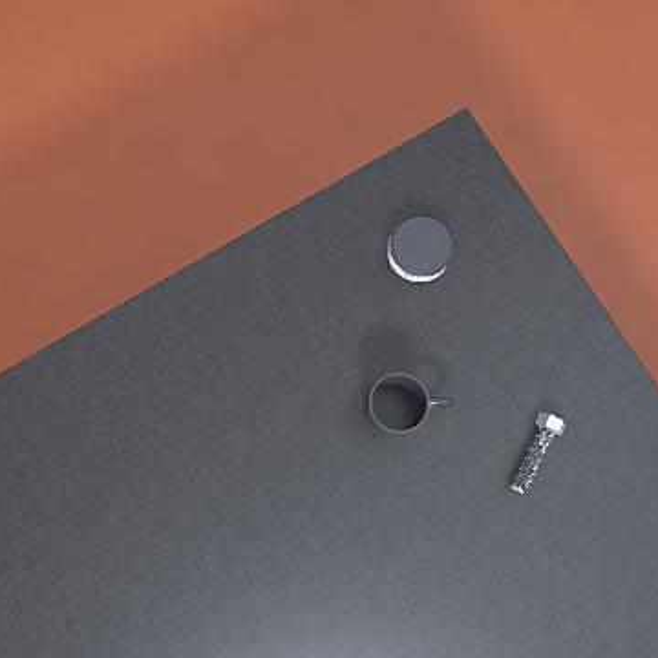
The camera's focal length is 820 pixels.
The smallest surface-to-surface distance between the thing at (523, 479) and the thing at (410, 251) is 22.0 cm.
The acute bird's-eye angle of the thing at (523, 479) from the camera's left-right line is 61 degrees.
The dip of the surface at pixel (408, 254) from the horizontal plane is 1 degree.
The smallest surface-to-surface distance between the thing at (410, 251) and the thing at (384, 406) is 13.8 cm.
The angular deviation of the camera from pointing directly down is 11 degrees.
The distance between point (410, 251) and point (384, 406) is 20.6 cm.
